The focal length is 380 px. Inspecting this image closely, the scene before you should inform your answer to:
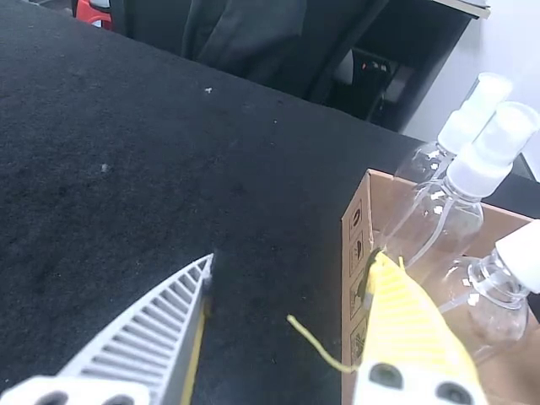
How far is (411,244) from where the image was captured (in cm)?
22.9

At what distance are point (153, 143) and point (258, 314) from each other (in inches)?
6.92

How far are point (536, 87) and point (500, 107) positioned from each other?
1582mm

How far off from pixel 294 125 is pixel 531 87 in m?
1.45

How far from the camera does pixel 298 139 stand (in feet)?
1.26

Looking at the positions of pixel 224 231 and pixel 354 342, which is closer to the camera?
pixel 354 342

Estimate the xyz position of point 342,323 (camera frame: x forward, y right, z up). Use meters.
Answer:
(0.244, 0.051, -0.079)

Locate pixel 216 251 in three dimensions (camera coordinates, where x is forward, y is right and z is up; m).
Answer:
(0.263, -0.031, -0.036)

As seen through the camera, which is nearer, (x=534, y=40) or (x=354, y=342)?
(x=354, y=342)

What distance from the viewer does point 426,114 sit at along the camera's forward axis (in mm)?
1830

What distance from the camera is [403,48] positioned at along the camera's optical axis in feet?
5.14

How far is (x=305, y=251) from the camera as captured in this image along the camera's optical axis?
0.921 feet

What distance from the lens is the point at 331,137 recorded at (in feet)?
1.31

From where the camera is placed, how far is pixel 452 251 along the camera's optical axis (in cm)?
21.4

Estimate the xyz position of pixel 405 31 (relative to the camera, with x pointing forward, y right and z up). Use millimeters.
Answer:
(1516, 567, 655)

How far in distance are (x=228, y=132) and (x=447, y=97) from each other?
1.65 m

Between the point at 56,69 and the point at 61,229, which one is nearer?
the point at 61,229

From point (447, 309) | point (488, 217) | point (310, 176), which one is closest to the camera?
point (447, 309)

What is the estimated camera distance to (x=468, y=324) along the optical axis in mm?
161

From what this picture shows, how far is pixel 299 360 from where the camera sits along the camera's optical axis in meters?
0.22

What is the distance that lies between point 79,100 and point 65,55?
0.09 m

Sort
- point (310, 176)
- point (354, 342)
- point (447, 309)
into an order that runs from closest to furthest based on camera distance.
point (447, 309) < point (354, 342) < point (310, 176)

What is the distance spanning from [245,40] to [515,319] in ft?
1.49
